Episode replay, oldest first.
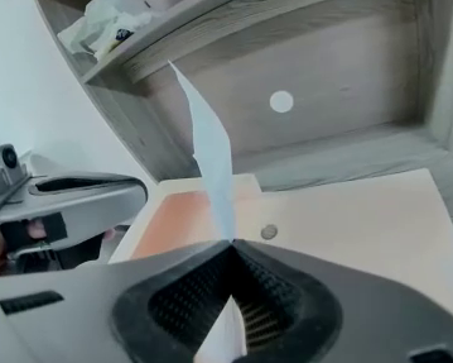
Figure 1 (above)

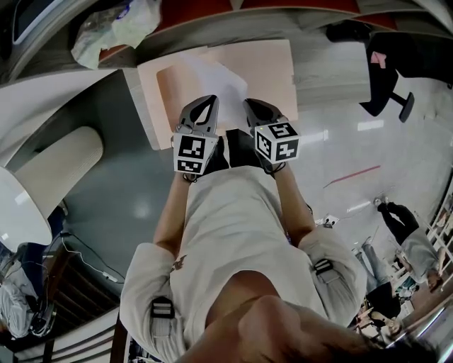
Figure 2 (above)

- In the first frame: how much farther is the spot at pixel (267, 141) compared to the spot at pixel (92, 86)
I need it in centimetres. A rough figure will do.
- roughly 15 centimetres
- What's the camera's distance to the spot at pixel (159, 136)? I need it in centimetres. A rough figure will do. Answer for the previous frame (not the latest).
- roughly 47 centimetres
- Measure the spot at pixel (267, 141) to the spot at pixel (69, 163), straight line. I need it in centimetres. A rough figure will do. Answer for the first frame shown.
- roughly 95 centimetres
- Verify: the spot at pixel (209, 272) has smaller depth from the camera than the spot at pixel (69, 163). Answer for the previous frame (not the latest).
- yep
